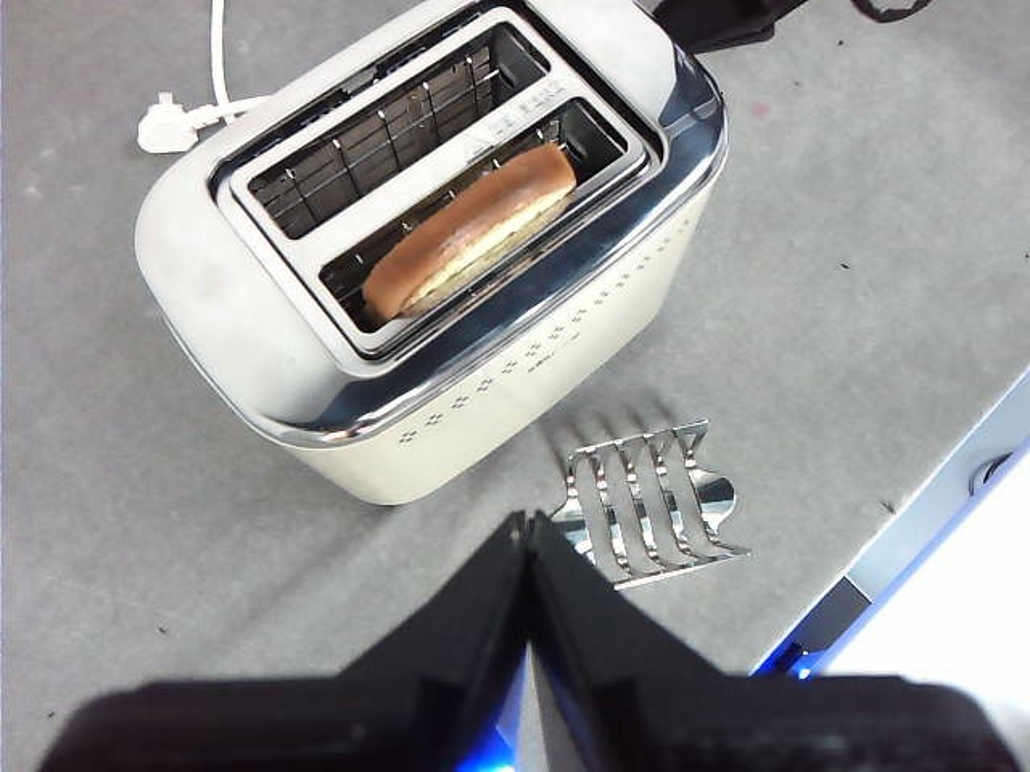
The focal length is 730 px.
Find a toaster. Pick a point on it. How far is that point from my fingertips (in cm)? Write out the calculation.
Where the fingertips would meet: pixel (533, 562), depth ≈ 12.3 cm
Toaster: pixel (266, 225), depth ≈ 29.8 cm
Ahead = object depth − fingertip depth = 29.8 − 12.3 = 17.5 cm
Right of the fingertips ≈ -10.7 cm
Down from the fingertips ≈ -9.5 cm
Total distance = √(ahead² + right² + down²) = √(17.5² + (-10.7)² + (-9.5)²) = 22.6 cm
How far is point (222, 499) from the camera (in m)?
0.45
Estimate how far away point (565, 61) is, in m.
0.33
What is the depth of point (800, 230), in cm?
50.3
